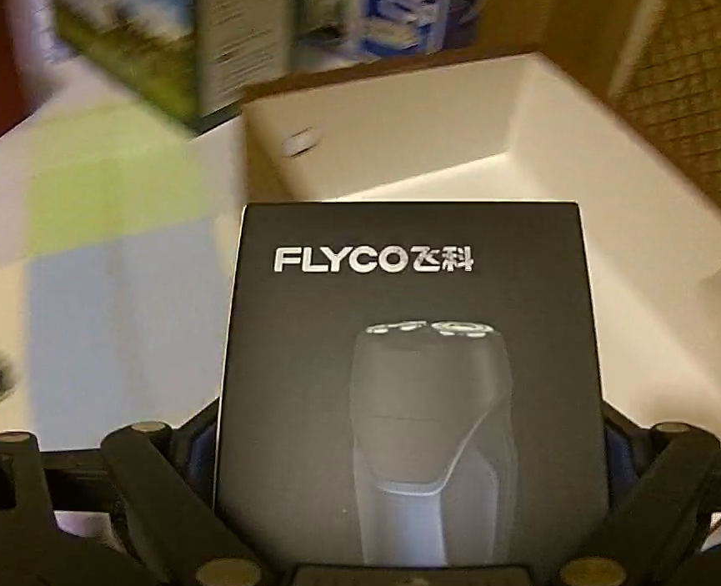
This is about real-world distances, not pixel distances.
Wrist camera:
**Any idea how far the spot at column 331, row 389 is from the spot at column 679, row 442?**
6.0 cm

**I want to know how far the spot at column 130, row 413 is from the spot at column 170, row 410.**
2.5 cm

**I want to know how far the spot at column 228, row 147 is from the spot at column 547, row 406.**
44.5 cm

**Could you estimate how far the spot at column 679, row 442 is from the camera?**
8.8 cm

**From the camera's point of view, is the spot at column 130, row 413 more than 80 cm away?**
No

